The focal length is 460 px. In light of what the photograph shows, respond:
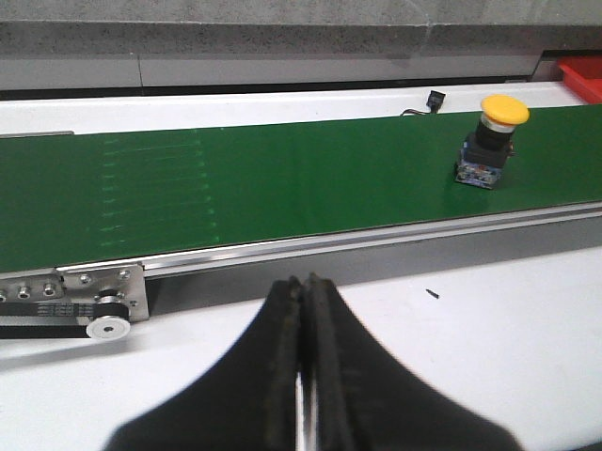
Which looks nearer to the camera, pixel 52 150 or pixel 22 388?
pixel 22 388

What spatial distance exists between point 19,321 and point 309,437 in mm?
295

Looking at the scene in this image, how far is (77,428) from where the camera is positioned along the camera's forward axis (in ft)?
0.984

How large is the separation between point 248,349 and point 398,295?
0.343 meters

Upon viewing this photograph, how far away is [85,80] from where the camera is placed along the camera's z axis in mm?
562

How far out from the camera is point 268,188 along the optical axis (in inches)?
15.16

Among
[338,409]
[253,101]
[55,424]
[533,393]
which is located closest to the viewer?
[338,409]

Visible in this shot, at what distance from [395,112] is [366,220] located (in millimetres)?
304

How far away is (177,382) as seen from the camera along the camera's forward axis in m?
0.329

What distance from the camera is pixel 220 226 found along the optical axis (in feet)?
1.140

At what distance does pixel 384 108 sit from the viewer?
634mm

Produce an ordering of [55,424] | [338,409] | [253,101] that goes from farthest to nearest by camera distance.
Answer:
[253,101] > [55,424] > [338,409]

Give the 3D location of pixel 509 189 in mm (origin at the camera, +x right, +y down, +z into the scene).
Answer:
(187, -14, 419)

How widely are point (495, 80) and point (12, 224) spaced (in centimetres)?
67.7

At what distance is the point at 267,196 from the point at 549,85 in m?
0.586

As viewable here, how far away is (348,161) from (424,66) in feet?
1.068

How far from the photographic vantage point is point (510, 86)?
2.369ft

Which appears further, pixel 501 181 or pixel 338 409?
pixel 501 181

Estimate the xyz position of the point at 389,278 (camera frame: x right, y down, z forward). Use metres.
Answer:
(0.080, 0.067, 0.421)

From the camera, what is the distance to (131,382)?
0.326 metres

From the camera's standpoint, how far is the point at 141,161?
1.286 ft

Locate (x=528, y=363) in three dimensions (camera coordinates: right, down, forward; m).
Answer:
(0.181, 0.127, 0.372)

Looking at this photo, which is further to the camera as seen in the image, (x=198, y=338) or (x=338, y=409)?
(x=198, y=338)
